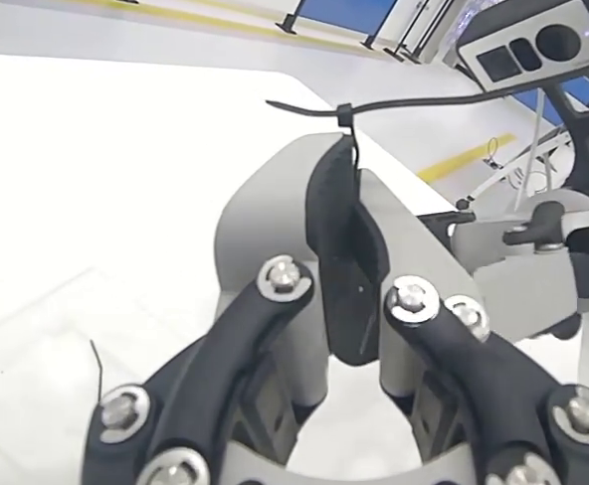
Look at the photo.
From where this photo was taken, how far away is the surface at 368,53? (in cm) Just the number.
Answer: 410
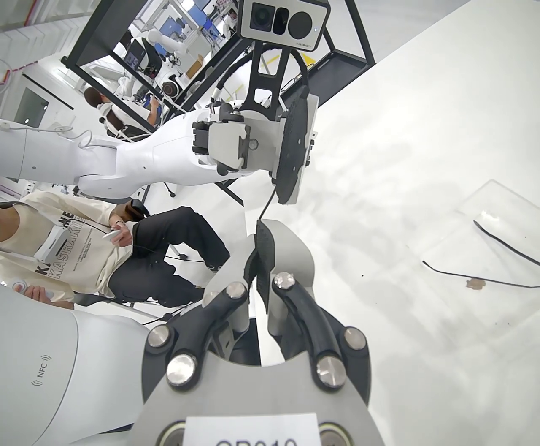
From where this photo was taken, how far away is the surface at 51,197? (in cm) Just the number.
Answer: 64
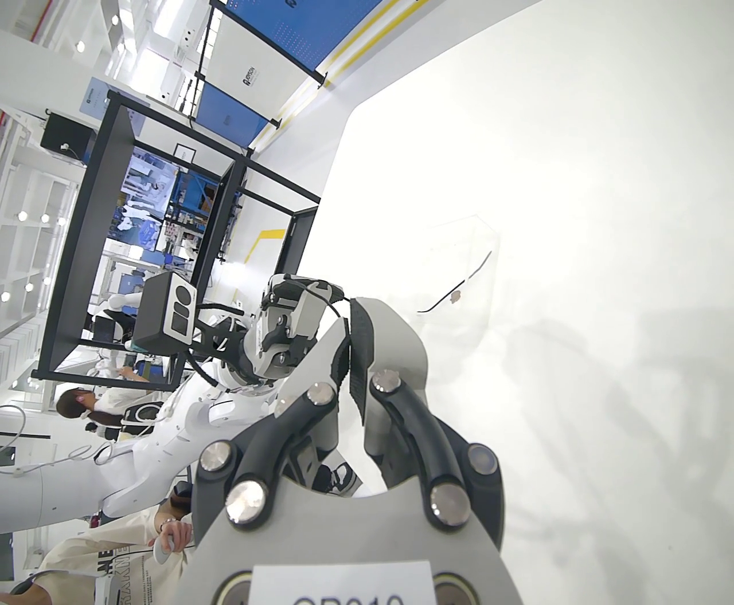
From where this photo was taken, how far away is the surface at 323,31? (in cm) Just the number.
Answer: 211
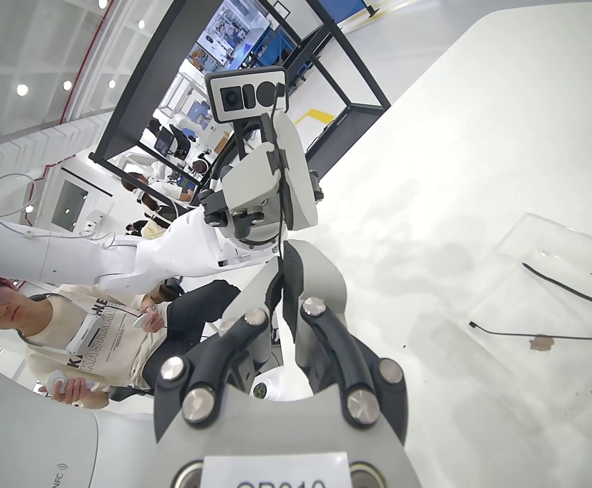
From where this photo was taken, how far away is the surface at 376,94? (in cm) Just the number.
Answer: 69
